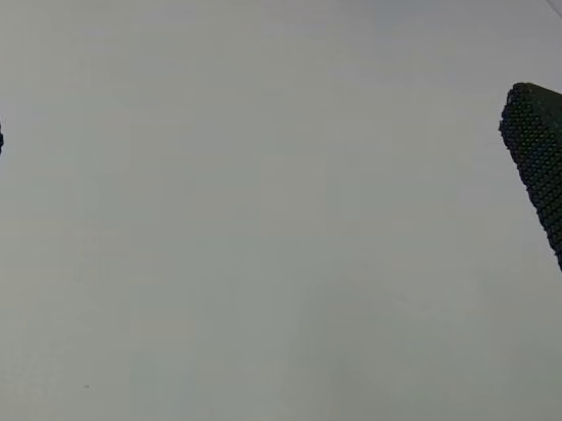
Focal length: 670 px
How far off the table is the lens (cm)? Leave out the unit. 21.5
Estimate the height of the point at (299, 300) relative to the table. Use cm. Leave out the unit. 0.0
